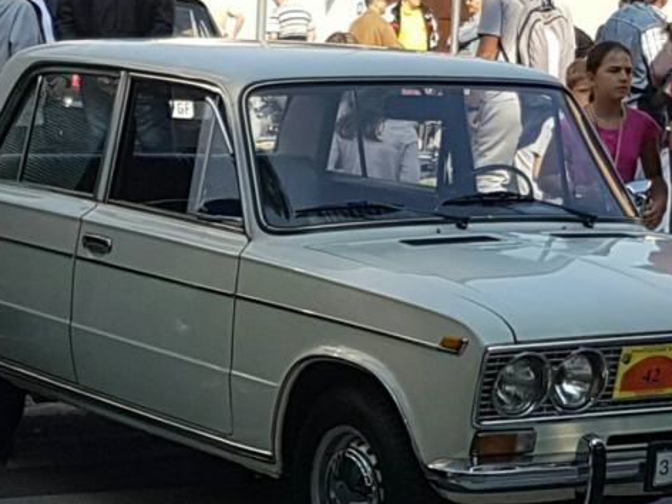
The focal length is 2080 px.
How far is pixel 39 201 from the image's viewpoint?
7.73m

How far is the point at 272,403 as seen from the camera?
6492 millimetres

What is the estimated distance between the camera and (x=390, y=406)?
610 centimetres

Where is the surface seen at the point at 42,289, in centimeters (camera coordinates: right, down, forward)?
(-107, 14, 761)

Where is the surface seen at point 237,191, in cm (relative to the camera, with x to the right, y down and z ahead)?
(-33, -20, 687)

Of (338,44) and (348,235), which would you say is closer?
(348,235)

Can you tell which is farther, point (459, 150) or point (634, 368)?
point (459, 150)

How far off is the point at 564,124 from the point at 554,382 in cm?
178

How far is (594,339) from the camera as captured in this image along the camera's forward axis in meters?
5.88

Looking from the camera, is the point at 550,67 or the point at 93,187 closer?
the point at 93,187

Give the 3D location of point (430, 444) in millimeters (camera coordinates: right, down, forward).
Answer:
(268, 546, 5886)

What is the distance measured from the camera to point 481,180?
7108 millimetres

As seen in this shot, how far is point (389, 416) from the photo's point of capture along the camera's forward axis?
6.07 meters

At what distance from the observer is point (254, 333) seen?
6.56 m

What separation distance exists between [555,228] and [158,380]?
144 cm

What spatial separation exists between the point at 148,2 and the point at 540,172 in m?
6.16

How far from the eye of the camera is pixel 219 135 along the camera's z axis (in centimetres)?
703

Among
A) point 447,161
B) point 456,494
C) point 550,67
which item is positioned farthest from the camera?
point 550,67

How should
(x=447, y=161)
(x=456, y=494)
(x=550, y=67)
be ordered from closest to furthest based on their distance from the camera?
(x=456, y=494)
(x=447, y=161)
(x=550, y=67)

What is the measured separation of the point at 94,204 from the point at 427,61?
1294 millimetres

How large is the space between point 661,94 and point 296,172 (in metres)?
6.05

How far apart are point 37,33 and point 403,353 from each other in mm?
8582

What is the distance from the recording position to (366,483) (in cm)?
626
